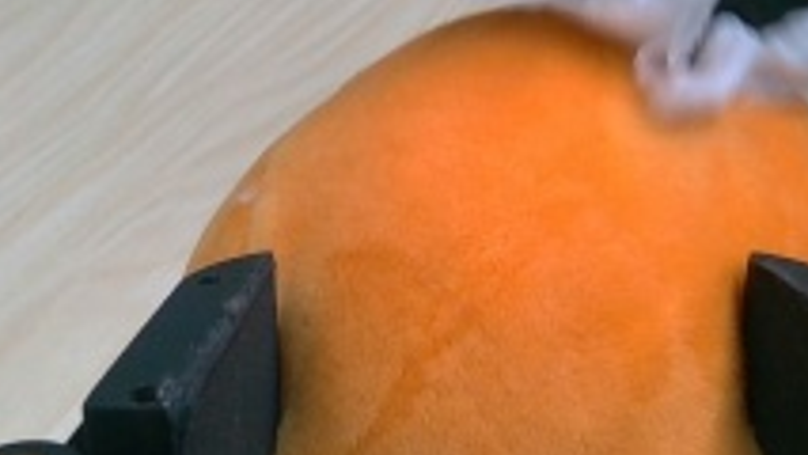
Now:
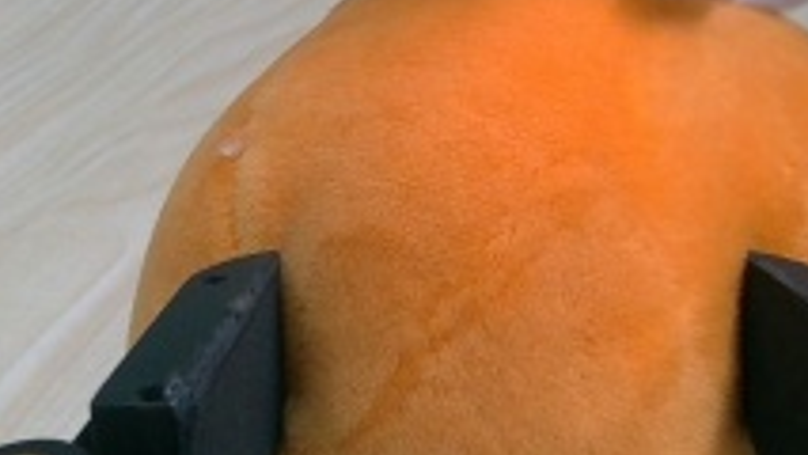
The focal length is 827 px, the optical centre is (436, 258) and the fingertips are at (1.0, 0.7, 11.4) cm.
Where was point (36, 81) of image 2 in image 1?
[69, 148]
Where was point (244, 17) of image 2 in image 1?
[270, 78]
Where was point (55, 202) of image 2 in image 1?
[86, 271]
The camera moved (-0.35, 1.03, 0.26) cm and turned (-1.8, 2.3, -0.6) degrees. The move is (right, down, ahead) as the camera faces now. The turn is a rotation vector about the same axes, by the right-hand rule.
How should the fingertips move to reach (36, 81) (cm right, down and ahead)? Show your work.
Same point in image 1: (69, 148)
Lens distortion: small
Corrected for the turn = (69, 148) rotated by (1.8, -2.3, 0.6) degrees = (28, 115)
Parallax in y = 115 − 81 = 34 px
Pixels from centre = 115 − 258 = -143 px
Depth = (focal length × move down − pixels from centre × move ahead) / parallax = (827 × 1.03 − (-143) × 0.26) / 34 = (851.81 − (-37.18)) / 34 = 888.99 / 34 = 26.1 cm
Right of the camera = (x − centre x) × depth / focal length = (36 − 436) × 26.1 / 827 = -12.6 cm
Down from the camera = (y − centre y) × depth / focal length = (81 − 258) × 26.1 / 827 = -5.6 cm
From the fingertips = (right, down, depth) − fingertips = (-12.6, -5.6, 26.1) − (1.0, 0.7, 11.4) = (-13.6, -6.3, 14.7) cm
Between the fingers? no
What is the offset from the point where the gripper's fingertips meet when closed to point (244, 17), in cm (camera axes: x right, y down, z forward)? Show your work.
Same point in image 1: (270, 78)
Lens distortion: small
Corrected for the turn = (270, 78) rotated by (1.8, -2.3, 0.6) degrees = (236, 47)
Parallax in y = 47 − 17 = 30 px
Pixels from centre = 47 − 258 = -211 px
Depth = (focal length × move down − pixels from centre × move ahead) / parallax = (827 × 1.03 − (-211) × 0.26) / 30 = (851.81 − (-54.86)) / 30 = 906.67 / 30 = 30.2 cm
Right of the camera = (x − centre x) × depth / focal length = (244 − 436) × 30.2 / 827 = -7.0 cm
Down from the camera = (y − centre y) × depth / focal length = (17 − 258) × 30.2 / 827 = -8.8 cm
From the fingertips = (right, down, depth) − fingertips = (-7.0, -8.8, 30.2) − (1.0, 0.7, 11.4) = (-8.0, -9.5, 18.8) cm
Between the fingers? no
